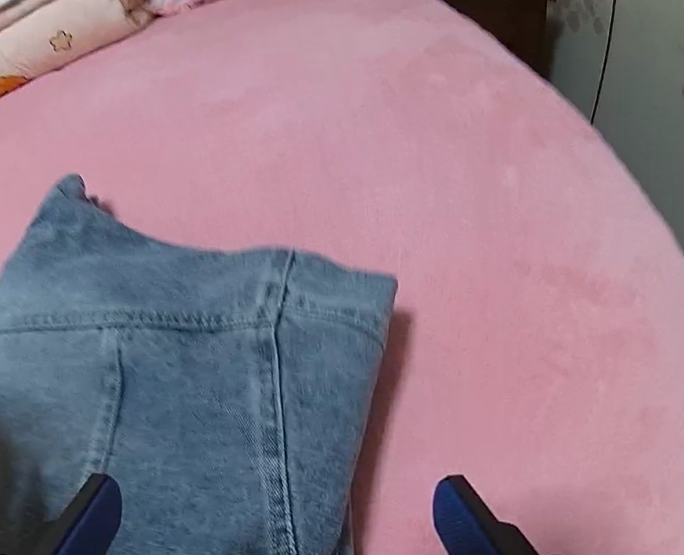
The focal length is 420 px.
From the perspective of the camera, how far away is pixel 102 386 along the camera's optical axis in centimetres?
20.0

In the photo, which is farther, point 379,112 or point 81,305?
point 379,112

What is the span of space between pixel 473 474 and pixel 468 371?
65 mm

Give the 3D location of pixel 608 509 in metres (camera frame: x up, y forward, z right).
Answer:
(-0.123, 0.185, 0.165)

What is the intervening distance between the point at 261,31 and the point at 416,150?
502 mm

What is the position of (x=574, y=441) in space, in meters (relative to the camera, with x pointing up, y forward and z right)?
(-0.090, 0.214, 0.145)

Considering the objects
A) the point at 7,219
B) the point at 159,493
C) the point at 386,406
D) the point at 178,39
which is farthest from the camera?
the point at 178,39

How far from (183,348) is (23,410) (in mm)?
109

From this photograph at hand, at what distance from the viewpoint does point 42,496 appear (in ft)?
0.522

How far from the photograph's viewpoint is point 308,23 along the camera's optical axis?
2.286ft

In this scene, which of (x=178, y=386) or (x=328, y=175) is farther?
(x=328, y=175)

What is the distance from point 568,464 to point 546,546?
0.165ft

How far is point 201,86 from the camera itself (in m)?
0.561

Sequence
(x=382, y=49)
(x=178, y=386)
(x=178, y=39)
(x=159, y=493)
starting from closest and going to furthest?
(x=159, y=493) < (x=178, y=386) < (x=382, y=49) < (x=178, y=39)

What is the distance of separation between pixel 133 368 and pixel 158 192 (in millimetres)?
252

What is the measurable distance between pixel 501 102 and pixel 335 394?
0.427m

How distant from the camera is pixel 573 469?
0.204m

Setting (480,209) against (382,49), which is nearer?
(480,209)

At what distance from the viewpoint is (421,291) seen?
293 mm

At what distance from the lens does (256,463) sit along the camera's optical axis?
7.15 inches

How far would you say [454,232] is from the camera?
0.328m

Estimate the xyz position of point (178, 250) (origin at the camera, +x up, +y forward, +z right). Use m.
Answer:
(0.021, 0.273, -0.110)

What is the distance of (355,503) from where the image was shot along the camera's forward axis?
203 millimetres
